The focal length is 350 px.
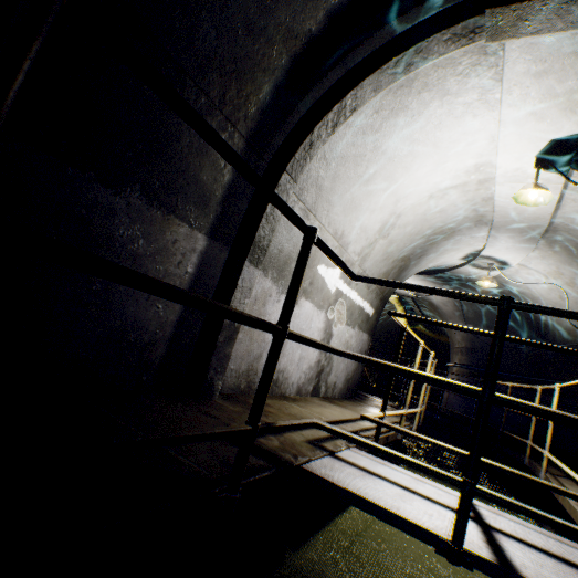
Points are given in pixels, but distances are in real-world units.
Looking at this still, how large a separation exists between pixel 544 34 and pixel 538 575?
368 cm

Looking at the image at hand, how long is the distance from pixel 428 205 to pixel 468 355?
7.39 metres

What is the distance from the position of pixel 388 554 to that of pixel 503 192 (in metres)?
4.96

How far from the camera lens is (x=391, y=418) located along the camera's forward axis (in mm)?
5853

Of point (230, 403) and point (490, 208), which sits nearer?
point (230, 403)

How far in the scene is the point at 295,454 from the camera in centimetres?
232

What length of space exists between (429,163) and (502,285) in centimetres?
585

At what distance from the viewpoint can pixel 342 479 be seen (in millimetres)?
2159

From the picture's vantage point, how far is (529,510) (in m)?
1.60

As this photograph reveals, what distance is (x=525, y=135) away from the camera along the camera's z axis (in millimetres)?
4017

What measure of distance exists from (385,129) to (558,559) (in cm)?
395

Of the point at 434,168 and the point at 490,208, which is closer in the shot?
the point at 434,168

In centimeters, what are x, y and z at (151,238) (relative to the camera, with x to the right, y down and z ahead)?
(-100, -37, 261)

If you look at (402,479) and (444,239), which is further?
(444,239)

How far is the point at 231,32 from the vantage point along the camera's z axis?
254 centimetres

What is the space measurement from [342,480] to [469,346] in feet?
34.8

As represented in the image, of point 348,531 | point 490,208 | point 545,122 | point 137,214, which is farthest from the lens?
point 490,208

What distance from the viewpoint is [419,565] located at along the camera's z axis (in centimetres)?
341

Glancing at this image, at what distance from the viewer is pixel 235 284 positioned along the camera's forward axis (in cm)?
317

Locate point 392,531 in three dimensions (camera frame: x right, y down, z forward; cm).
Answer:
(118, 274, 399)

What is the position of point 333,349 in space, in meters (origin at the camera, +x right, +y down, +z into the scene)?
(0.28, 0.38, 2.21)

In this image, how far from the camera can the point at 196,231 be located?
2.94m

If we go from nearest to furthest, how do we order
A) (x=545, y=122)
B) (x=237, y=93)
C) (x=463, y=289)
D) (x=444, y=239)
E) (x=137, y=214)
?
(x=137, y=214)
(x=237, y=93)
(x=545, y=122)
(x=444, y=239)
(x=463, y=289)
